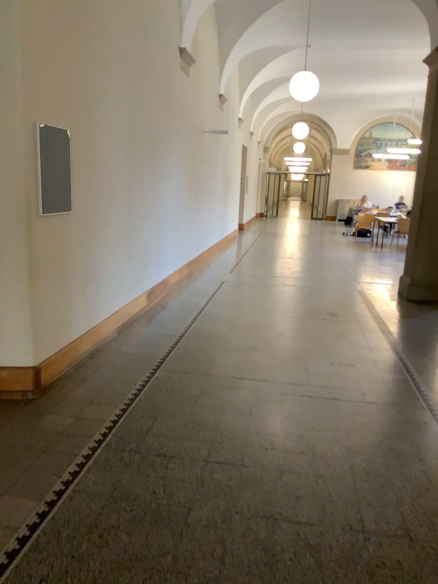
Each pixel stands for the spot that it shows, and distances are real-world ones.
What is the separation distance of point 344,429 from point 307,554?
3.89ft

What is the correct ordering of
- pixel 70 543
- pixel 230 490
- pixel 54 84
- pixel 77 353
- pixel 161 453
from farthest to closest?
pixel 77 353 > pixel 54 84 > pixel 161 453 > pixel 230 490 > pixel 70 543

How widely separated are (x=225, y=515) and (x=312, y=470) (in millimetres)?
623

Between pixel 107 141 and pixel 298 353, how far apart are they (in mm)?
2552

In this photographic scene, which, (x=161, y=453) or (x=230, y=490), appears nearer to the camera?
(x=230, y=490)

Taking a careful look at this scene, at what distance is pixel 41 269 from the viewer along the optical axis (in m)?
3.37

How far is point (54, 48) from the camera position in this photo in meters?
3.24

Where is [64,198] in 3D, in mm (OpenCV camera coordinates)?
(-1102, -623, 3457)

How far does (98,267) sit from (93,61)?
1.68m

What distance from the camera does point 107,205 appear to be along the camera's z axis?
4.33 meters

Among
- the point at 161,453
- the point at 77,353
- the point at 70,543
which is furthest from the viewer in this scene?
the point at 77,353

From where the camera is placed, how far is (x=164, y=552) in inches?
79.0

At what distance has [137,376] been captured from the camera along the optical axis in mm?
3783

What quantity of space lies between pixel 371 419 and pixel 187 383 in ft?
4.45

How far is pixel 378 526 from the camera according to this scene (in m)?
2.22

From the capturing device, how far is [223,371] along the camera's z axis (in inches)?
156

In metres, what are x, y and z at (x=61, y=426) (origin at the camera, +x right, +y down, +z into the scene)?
(-0.96, 0.87, 2.97)

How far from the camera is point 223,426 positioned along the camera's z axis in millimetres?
3061

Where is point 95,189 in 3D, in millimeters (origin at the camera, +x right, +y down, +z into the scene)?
(-1032, -812, 4082)

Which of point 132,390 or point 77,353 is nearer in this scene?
point 132,390

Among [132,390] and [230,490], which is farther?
[132,390]

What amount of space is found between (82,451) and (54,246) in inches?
59.1

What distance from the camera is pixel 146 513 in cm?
224
